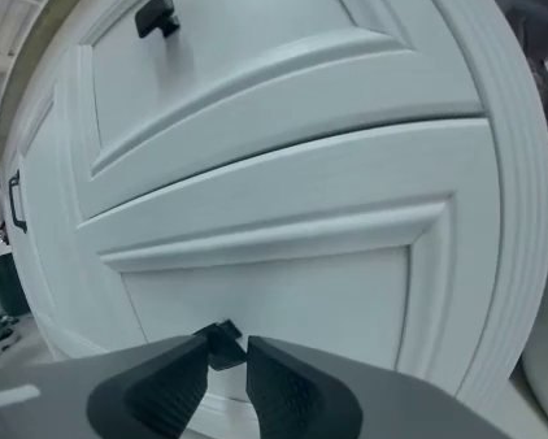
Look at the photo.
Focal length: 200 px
Depth of point <87, 113> from the viewer? No need to be exact. Tell me briefly.

10 cm, roughly.

In this picture, how far from the camera is point <199, 377>? No need to be exact. Tell me briefly.

8 cm, roughly.

depth of point <125, 103>
No need to be exact. Tell me briefly.

Roughly 9 cm from the viewpoint.

Which is farther away in this picture, point <230, 390> or point <282, 242>? Tell me briefly.

The more distant is point <230, 390>.

Range to point <122, 225>? No need to be exact. Tell me briefly.

Roughly 10 cm from the viewpoint.

distance from camera to point <79, 133>? No need to be exact. Tell me briefly.

Maybe 11 cm.

How far do you reckon point <199, 377> is from point <230, 390>? No need to be exact. Tell me briefly.

Looks like 4 cm.

